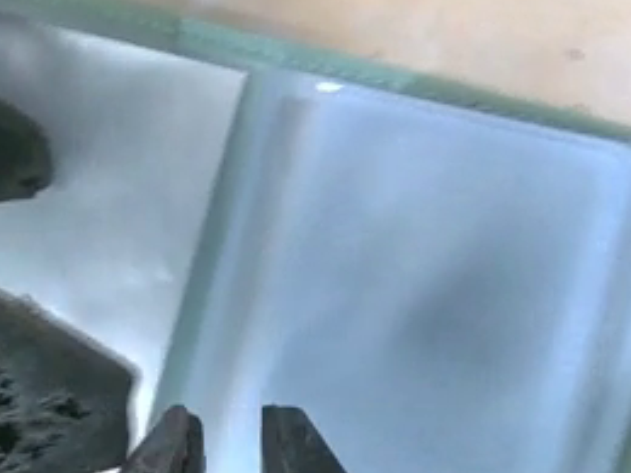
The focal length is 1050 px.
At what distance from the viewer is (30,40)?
0.195 meters

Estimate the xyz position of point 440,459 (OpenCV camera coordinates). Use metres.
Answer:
(0.021, 0.038, 0.177)

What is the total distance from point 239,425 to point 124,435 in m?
0.074

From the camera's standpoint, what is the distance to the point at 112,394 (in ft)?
0.361

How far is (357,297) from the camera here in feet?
0.593

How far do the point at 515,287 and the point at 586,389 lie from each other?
2.0 centimetres

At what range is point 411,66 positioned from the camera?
17.9 cm

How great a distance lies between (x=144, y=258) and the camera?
0.189 m

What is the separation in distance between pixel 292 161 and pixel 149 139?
0.088 feet

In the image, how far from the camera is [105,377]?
0.109 metres

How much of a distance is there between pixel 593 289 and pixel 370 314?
0.037 metres

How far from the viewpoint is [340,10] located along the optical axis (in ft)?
0.598

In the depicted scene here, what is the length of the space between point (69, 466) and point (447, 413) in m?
0.082

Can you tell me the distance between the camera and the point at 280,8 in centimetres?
18.5

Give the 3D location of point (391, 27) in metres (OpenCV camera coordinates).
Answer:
(0.013, -0.035, 0.180)

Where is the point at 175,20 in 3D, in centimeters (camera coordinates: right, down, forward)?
(-2.5, -3.9, 18.9)

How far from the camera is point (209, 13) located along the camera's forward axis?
0.188m

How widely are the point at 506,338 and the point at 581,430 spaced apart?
19mm
